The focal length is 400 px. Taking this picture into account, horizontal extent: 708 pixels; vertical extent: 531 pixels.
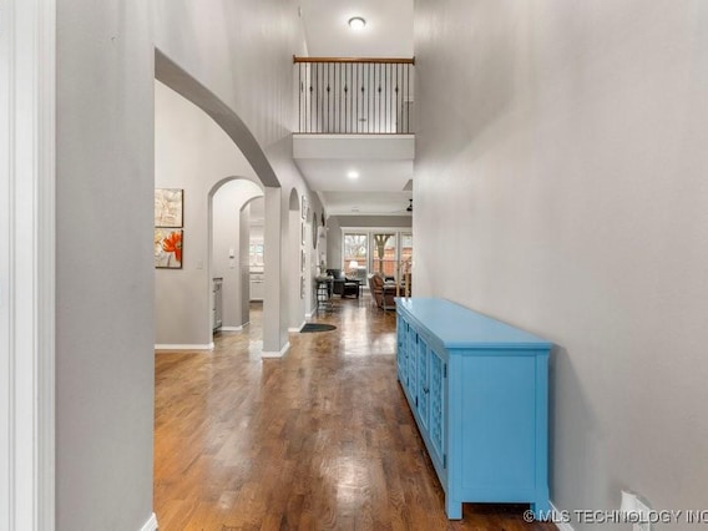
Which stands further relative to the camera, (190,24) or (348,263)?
(348,263)

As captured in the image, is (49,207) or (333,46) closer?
(49,207)

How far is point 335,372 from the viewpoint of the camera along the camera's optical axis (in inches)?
180

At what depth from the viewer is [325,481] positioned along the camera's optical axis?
229 cm

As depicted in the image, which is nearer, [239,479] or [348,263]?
[239,479]

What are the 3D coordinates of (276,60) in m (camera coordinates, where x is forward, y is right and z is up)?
(4.66, -0.92, 2.41)

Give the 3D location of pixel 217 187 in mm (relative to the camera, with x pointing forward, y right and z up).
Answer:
(5722, -1976, 1128)

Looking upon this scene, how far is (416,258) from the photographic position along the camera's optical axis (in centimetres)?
579

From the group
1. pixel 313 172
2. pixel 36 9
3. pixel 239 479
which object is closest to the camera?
pixel 36 9

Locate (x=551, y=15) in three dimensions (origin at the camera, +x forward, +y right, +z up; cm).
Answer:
(191, 95, 120)

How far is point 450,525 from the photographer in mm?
1924

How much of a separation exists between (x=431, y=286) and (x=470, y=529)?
9.90ft

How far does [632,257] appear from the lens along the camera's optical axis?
140 cm

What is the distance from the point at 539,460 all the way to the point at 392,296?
26.8ft

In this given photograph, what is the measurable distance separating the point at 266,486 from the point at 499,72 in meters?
2.87

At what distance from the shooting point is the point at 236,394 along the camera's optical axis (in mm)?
3803

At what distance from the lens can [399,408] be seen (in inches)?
136

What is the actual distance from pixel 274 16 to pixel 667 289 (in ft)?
16.0

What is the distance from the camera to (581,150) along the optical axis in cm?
169

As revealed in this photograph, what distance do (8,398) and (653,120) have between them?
7.23ft

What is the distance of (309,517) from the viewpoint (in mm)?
1970

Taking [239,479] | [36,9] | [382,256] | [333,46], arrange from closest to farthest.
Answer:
[36,9]
[239,479]
[333,46]
[382,256]

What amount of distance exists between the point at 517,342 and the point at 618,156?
36.2 inches
